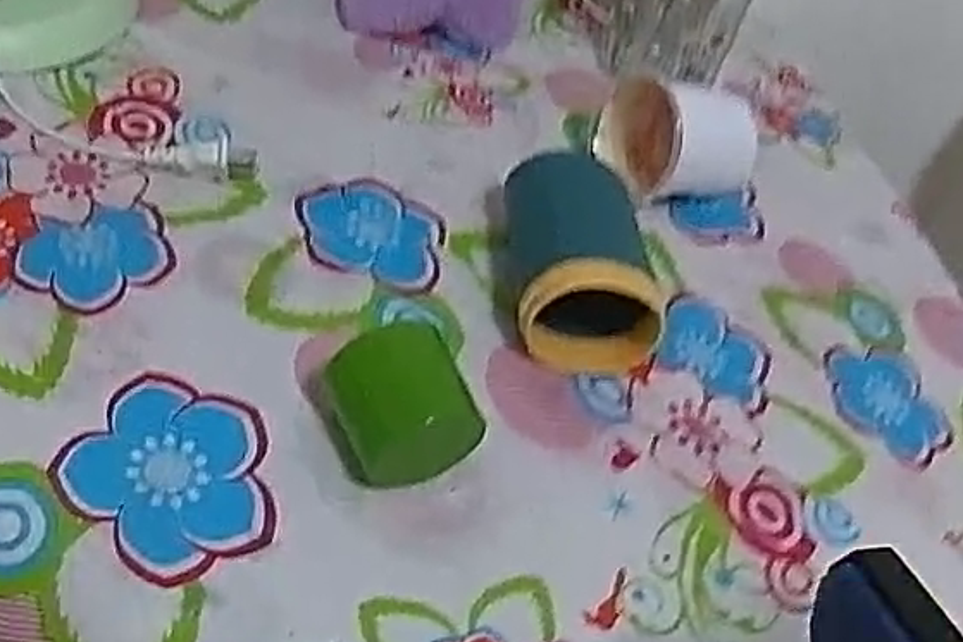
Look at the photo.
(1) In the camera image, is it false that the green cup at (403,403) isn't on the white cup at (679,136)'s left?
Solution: yes
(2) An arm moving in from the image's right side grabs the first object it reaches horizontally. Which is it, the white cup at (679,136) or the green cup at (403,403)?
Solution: the white cup
